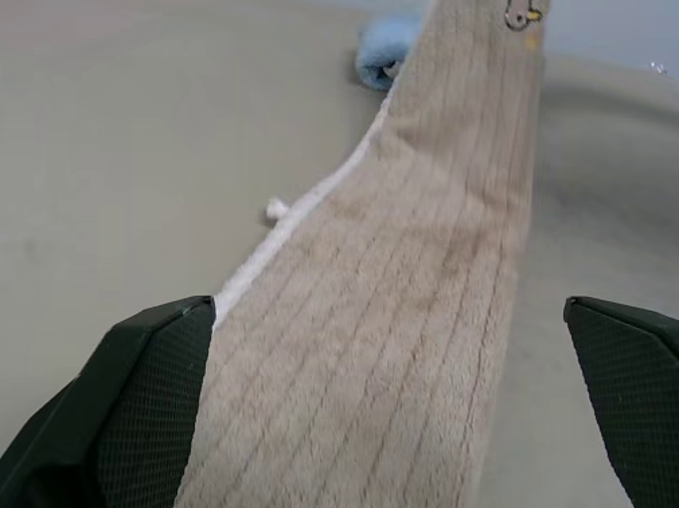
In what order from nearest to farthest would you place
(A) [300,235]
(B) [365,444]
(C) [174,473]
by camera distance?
(C) [174,473] < (B) [365,444] < (A) [300,235]

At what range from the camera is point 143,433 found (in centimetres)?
6.9

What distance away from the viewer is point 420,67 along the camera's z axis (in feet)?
1.046

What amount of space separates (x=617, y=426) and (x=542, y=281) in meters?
0.179

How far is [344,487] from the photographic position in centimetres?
15.7

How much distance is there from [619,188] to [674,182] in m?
0.061

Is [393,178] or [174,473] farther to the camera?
[393,178]

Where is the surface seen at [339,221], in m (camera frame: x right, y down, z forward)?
(0.000, -0.016, 0.269)

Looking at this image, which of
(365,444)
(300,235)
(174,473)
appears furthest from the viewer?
(300,235)

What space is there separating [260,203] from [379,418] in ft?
0.476

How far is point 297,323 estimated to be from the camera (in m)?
0.208

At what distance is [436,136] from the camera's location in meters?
0.323

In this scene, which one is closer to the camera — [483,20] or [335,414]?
[335,414]

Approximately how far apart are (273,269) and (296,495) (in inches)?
4.14

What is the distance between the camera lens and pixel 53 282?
22.4 cm

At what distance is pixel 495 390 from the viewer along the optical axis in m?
0.193

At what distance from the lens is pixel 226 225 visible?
265 mm

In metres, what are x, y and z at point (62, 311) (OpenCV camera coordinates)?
(-0.111, 0.023, 0.211)

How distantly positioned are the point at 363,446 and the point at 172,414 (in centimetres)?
10.0

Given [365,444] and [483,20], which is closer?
[365,444]

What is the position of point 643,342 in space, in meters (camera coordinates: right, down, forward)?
(0.045, 0.013, 0.079)

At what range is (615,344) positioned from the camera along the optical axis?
8.7 centimetres

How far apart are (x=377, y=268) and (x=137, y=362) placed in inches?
7.03
